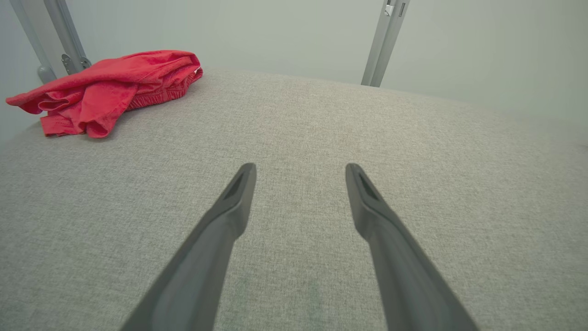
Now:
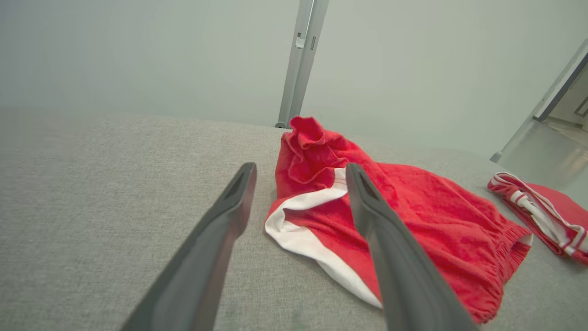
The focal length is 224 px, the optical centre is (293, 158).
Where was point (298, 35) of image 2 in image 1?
[388, 2]
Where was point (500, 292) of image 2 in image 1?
out of view
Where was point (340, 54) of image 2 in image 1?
[430, 18]
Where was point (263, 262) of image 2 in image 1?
[384, 159]
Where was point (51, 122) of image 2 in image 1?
[207, 71]
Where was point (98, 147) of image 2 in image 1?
[246, 86]
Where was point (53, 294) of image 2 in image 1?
[252, 156]
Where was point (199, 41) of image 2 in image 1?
[296, 13]
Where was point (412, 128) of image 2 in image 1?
[505, 99]
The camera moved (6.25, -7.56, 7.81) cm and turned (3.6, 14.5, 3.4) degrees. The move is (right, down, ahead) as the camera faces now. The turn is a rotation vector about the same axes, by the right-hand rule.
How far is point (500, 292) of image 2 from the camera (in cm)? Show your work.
Same point in image 1: out of view, so can't triangulate
Depth ≈ 17.0 cm
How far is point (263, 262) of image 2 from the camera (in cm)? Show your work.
Same point in image 1: (384, 159)
Lens distortion: small
Without the rotation = (384, 159) rotated by (-3.6, -14.5, -3.4) degrees = (323, 169)
Shift in y = 169 - 262 = -93 px
Pixels from centre = 169 - 158 = 11 px
Depth = (focal length · move down - pixels from centre · move ahead) / shift = (224 · (-7.56) - 11 · 7.81) / (-93) = (-1693.44 - 85.91) / (-93) = -1779.35 / (-93) = 19.1 cm
